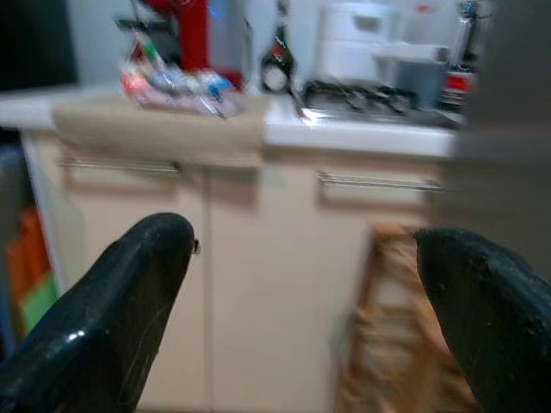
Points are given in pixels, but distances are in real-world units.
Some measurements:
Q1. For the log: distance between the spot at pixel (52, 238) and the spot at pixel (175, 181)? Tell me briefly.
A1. roughly 26.1 cm

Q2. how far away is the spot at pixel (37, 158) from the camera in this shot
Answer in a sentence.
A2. The camera is 56.6 cm from the spot at pixel (37, 158).

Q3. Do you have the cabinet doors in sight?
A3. Yep.

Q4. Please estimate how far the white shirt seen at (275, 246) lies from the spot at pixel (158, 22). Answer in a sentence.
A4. I can't find the white shirt in this picture.

